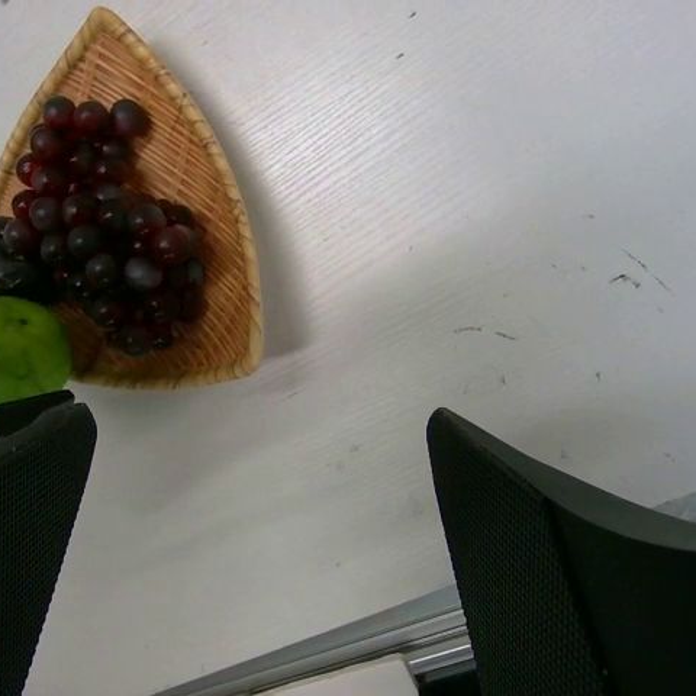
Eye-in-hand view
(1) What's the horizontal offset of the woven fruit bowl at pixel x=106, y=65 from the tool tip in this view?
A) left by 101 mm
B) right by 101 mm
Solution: A
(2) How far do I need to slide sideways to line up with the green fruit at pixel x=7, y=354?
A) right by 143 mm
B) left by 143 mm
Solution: B
